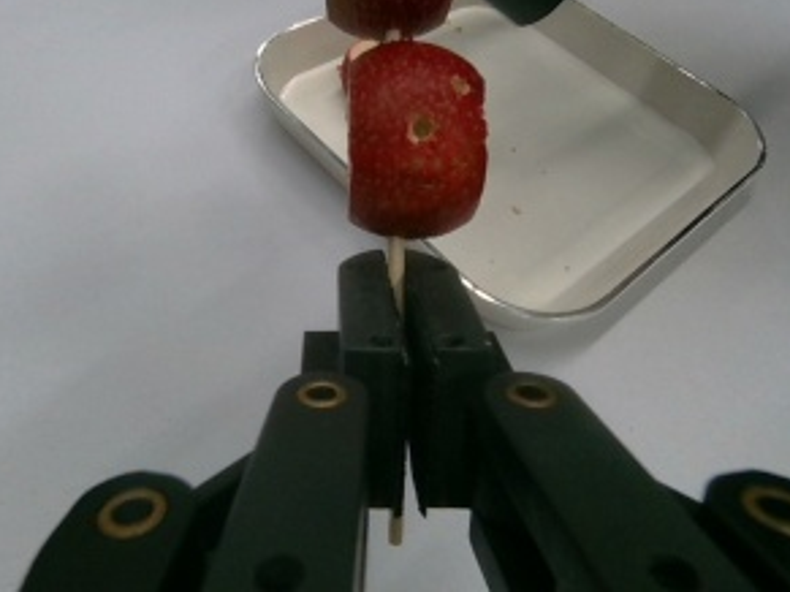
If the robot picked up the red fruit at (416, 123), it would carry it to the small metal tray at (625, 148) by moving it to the right in the frame.
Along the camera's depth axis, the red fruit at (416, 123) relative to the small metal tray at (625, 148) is closer.
